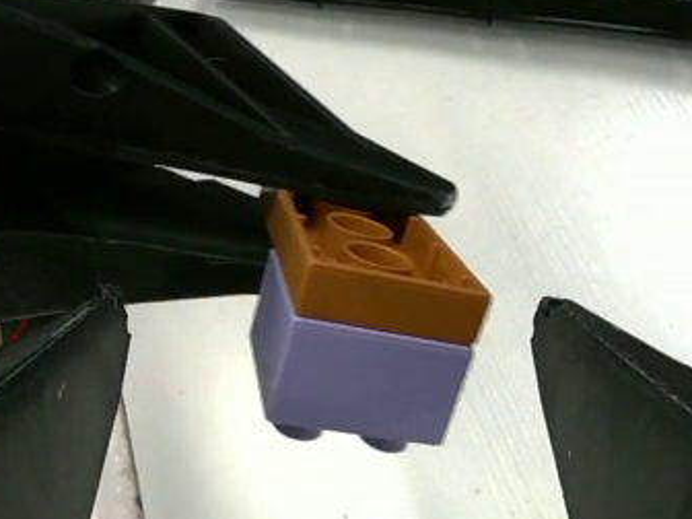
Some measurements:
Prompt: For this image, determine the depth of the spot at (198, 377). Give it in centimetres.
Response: 50.5 centimetres, roughly.

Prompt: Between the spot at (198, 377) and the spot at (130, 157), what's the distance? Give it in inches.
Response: About 14.6 inches.

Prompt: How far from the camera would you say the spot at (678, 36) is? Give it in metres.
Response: The depth is 0.422 metres.

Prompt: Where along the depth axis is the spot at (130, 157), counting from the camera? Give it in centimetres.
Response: Around 14.8 centimetres.

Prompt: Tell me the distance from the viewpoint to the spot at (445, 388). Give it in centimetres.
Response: It's roughly 13.5 centimetres from the lens.

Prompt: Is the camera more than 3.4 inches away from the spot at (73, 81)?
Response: Yes

